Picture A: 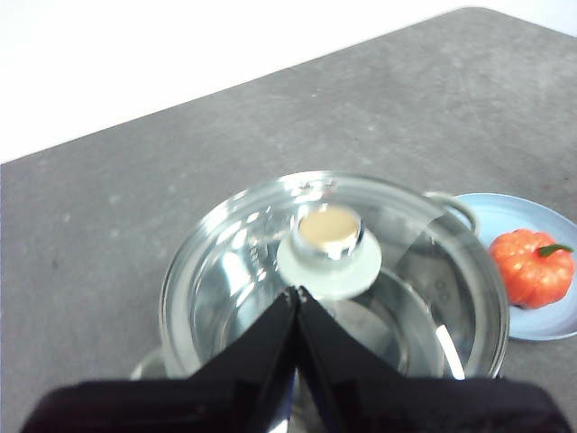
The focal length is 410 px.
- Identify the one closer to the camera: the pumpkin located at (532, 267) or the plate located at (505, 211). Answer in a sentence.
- Of the two, the pumpkin located at (532, 267) and the plate located at (505, 211), the one nearest the camera is the pumpkin.
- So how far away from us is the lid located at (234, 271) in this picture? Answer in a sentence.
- Relative to the camera, the lid located at (234, 271) sits at a depth of 35.8 cm.
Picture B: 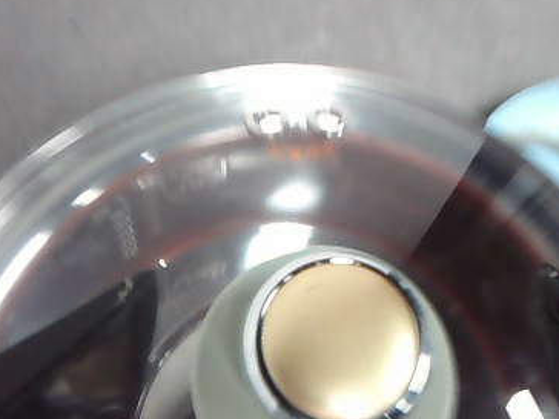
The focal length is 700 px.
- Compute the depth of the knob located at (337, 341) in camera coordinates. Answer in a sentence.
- In camera coordinates, the knob located at (337, 341) has a depth of 17.1 cm.
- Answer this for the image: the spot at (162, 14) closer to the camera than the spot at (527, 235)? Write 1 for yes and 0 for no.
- 0
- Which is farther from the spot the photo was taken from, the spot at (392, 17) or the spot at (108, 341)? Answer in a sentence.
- Given the spot at (392, 17) and the spot at (108, 341), the farther one from the lens is the spot at (392, 17).
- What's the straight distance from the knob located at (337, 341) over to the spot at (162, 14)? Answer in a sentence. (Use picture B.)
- distance from the knob located at (337, 341) to the spot at (162, 14) is roughly 34.8 cm
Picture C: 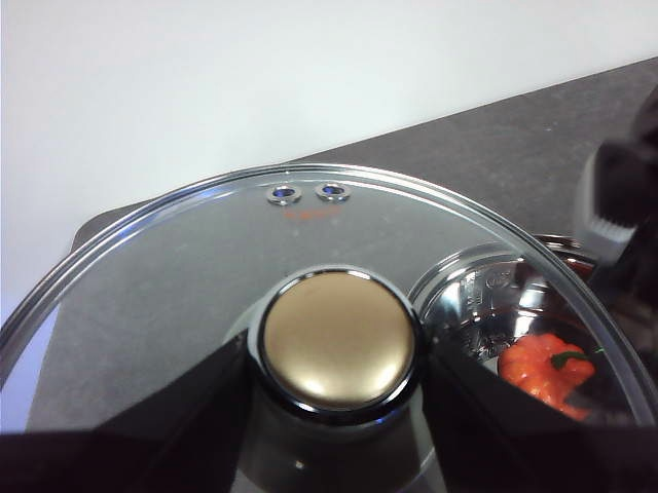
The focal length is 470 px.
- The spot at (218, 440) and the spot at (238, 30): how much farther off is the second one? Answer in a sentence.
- With the spot at (218, 440) set to zero depth, the spot at (238, 30) sits at 61.9 cm.
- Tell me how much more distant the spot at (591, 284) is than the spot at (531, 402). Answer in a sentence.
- The additional distance from the camera to the spot at (591, 284), beyond the spot at (531, 402), is 30.7 cm.
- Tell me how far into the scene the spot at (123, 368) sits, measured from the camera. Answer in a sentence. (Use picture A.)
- Along the camera's viewing axis, the spot at (123, 368) is 40.8 cm out.
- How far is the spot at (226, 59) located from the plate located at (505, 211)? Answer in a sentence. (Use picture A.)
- Measured point to point, the spot at (226, 59) and the plate located at (505, 211) are 56.1 cm apart.
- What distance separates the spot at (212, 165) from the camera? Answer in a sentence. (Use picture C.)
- The spot at (212, 165) lies at roughly 84.6 cm from the camera.
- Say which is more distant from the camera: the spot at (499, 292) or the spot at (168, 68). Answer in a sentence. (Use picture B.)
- Seen from the camera, of the spot at (499, 292) and the spot at (168, 68) the further one is the spot at (168, 68).
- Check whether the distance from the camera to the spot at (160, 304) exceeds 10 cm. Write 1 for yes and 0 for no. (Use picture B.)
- 1
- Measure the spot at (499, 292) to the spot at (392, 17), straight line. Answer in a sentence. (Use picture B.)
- The spot at (499, 292) and the spot at (392, 17) sit about 26.4 cm from each other.
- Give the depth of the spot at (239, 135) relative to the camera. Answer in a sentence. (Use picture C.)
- From where the picture was taken, the spot at (239, 135) is about 82.3 cm away.
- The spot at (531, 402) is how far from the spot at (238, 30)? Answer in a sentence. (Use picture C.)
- Taking depth into account, the spot at (238, 30) and the spot at (531, 402) are 74.7 cm apart.
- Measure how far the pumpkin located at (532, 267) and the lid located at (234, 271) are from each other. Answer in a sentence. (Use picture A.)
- The distance separating the pumpkin located at (532, 267) and the lid located at (234, 271) is roughly 28.3 cm.
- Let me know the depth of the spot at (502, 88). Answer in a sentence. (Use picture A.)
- Looking through the camera, the spot at (502, 88) is about 75.4 cm away.
